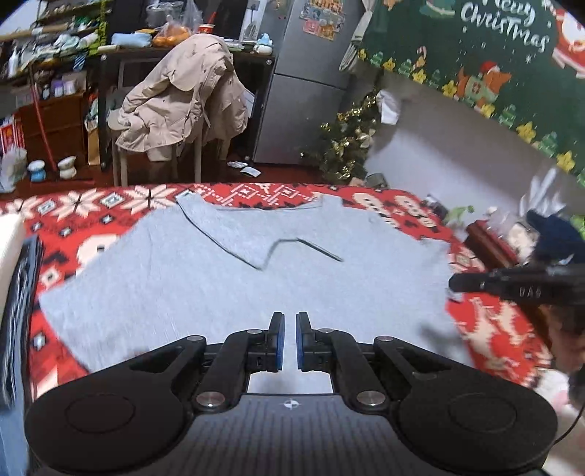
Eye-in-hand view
### The point at (499, 138) is how far from the pale wall near (439, 147) (cm)? Tell me briefly.
About 33.3cm apart.

### Along the viewing direction, how far away is the point at (499, 138) (cm)? Tell me briefly.
Looks like 77.3cm.

### I need to know which is nearer the camera, the point at (392, 159) or the pale wall near (439, 147). Answer in a sentence.
It's the pale wall near (439, 147).

